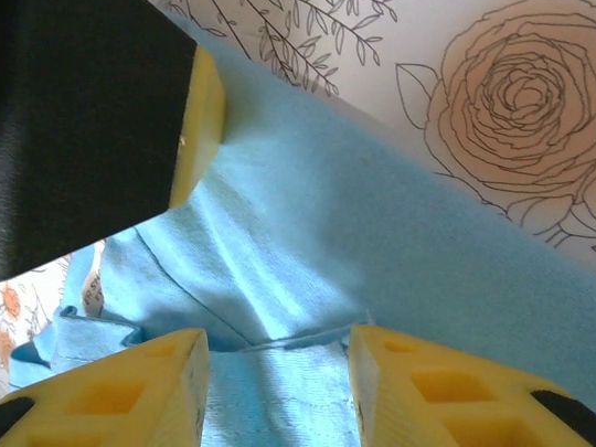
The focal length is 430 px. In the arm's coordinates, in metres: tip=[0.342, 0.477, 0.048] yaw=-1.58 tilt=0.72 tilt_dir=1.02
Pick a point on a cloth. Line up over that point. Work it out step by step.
Cloth: pixel (310, 232)
Going straight down, the gripper lands at: (333, 310)
Gap right in the image ~ -0.007 m
Gap up in the image ~ 0.020 m
Image right, in the arm's axes = (cos(yaw), sin(yaw)) = (cos(-1.58), sin(-1.58)) = (-0.009, -1.000)
Image up, in the arm's axes = (-sin(yaw), cos(yaw)) = (1.000, -0.009)
Move = gap right * image right + gap up * image up = -0.007 * (-0.009, -1.000) + 0.020 * (1.000, -0.009) = (0.020, 0.007) m
New position = tip + move = (0.342, 0.477) + (0.020, 0.007) = (0.362, 0.484) m
Length of the move = sqrt(0.020**2 + 0.007**2) = 0.021 m
Lined up to begin with (within 0.02 m)? 0.021 >= 0.02, so no
